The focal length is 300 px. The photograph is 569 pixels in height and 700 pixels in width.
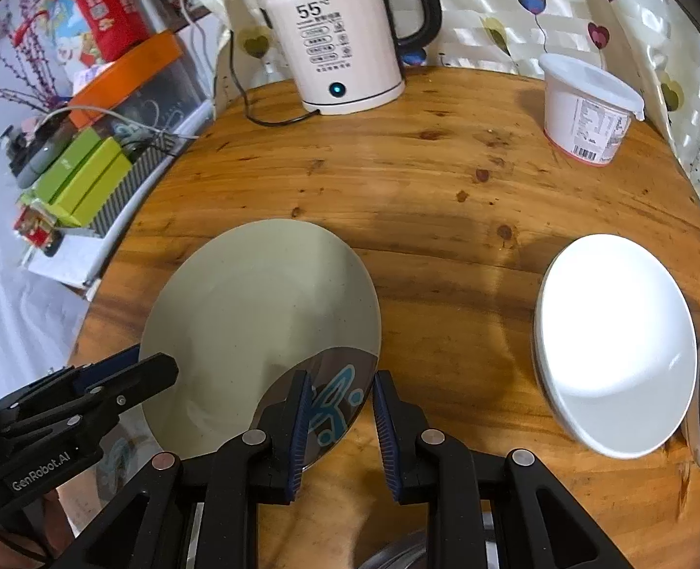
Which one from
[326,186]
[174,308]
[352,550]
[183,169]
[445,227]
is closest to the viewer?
[352,550]

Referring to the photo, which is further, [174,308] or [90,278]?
[90,278]

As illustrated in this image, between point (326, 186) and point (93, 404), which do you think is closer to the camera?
point (93, 404)

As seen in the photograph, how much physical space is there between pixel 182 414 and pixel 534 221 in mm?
277

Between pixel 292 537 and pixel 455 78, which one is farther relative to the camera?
pixel 455 78

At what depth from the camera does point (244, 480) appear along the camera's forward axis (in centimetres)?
5.7

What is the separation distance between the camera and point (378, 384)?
109 mm

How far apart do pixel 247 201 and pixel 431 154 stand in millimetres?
188

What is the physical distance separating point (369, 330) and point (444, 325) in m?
0.072

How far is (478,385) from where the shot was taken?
15.6 cm

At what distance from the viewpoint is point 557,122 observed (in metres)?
0.217

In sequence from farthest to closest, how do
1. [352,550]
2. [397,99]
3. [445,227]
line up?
[397,99], [445,227], [352,550]

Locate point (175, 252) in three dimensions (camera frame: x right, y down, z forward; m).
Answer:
(-0.183, -0.036, 0.277)

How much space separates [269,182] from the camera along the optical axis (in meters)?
0.292

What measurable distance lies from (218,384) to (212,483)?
0.102m

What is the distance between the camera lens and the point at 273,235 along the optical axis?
0.563 ft

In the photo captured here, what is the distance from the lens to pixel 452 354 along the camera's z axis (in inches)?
6.68

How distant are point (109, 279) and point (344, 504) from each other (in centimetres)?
37.0

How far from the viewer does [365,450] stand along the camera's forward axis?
0.502 ft

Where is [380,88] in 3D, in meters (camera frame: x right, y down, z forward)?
(0.039, -0.242, 0.313)

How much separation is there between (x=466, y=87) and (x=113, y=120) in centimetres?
59.6

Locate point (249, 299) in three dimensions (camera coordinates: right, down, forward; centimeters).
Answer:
(-5.8, 0.9, 16.7)

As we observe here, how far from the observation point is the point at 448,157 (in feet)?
0.837
